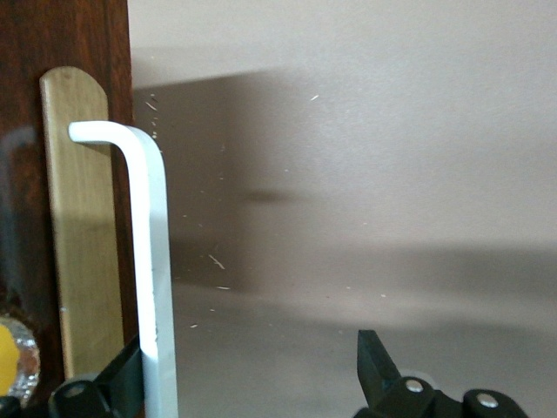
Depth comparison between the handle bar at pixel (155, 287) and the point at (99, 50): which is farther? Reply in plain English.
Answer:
Of the handle bar at pixel (155, 287) and the point at (99, 50), the more remote from the camera is the point at (99, 50).
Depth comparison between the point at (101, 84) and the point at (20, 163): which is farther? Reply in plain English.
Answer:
Of the point at (101, 84) and the point at (20, 163), the more remote from the camera is the point at (101, 84).
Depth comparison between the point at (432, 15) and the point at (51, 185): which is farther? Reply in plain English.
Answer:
Of the point at (432, 15) and the point at (51, 185), the more remote from the camera is the point at (432, 15).
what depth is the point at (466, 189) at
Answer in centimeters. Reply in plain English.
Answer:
The point at (466, 189) appears at a camera distance of 21.8 centimeters.
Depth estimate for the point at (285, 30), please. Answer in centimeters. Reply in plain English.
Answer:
The picture puts the point at (285, 30) at a depth of 24.4 centimeters.
